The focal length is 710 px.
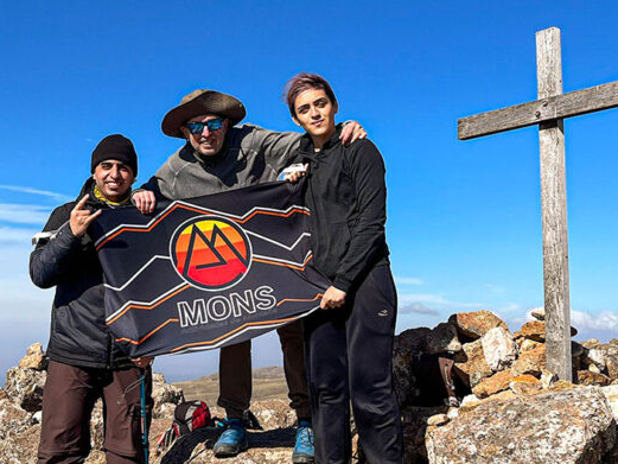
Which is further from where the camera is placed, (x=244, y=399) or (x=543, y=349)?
(x=543, y=349)

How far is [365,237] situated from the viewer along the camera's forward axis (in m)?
6.13

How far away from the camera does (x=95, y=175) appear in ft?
22.9

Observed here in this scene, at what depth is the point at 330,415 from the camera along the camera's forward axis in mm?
6331

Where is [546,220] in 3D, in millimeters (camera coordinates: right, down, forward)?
(2994, -156, 9282)

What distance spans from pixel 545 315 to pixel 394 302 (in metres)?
3.76

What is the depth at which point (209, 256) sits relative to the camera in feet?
24.4

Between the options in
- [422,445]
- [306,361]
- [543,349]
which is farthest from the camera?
[543,349]

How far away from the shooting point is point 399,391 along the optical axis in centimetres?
893

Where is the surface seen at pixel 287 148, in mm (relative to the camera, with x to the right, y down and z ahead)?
(-233, -868, 7412)

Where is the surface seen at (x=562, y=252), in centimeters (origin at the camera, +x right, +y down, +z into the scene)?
(315, 25, 914)

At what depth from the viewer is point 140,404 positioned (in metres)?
6.96

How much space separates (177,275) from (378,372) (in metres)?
2.47

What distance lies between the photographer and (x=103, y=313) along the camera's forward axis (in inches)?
277

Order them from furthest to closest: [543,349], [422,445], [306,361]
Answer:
[543,349] > [422,445] > [306,361]

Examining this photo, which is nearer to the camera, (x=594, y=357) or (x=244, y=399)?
(x=244, y=399)

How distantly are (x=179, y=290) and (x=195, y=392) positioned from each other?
3574 cm

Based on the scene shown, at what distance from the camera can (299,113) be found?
6.41 meters

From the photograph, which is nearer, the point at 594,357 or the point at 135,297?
the point at 135,297

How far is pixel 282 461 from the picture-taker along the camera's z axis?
7574 millimetres

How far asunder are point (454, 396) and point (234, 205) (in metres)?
3.62

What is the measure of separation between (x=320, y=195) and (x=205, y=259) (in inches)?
64.9

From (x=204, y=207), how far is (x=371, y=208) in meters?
2.10
